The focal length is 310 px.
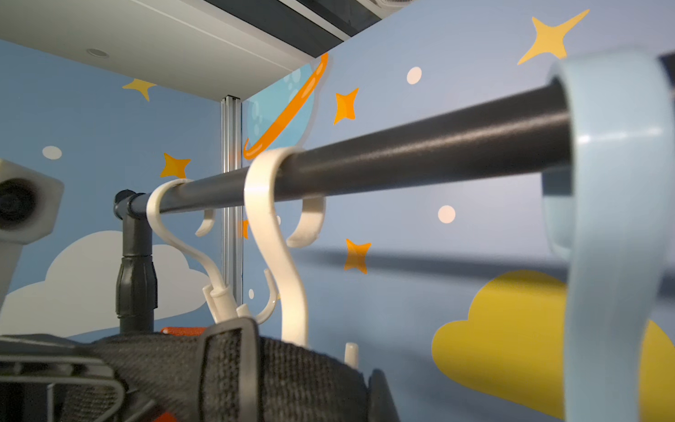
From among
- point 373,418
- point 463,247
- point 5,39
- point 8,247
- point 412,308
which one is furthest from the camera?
point 5,39

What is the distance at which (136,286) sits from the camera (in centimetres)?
29.4

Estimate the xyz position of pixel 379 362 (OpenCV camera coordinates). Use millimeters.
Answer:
(63, 208, 439)

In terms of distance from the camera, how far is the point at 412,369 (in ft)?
1.319

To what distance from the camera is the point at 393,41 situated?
1.441 feet

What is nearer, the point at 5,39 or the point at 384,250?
the point at 384,250

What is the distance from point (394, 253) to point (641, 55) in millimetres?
380

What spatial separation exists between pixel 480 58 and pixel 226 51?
448mm

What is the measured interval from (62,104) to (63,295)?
29.6cm

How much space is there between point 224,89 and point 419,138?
68.3cm

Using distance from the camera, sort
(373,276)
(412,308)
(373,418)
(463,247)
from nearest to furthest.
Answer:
(373,418)
(463,247)
(412,308)
(373,276)

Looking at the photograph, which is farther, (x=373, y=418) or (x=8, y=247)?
(x=8, y=247)

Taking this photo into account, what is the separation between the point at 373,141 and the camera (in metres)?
0.105

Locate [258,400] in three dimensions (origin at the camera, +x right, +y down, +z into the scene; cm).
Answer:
(-1.9, 4.3, 7.5)

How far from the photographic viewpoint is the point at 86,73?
575 mm

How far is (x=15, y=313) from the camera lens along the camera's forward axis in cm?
49.2

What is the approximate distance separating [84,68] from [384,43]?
52.4 centimetres

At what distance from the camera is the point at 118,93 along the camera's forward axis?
604 mm

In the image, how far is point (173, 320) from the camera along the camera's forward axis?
63.3cm

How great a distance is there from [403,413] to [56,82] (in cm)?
73.5

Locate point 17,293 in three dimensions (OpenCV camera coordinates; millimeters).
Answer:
(-486, 119, 495)

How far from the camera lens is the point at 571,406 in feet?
0.232

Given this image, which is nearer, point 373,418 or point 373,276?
point 373,418
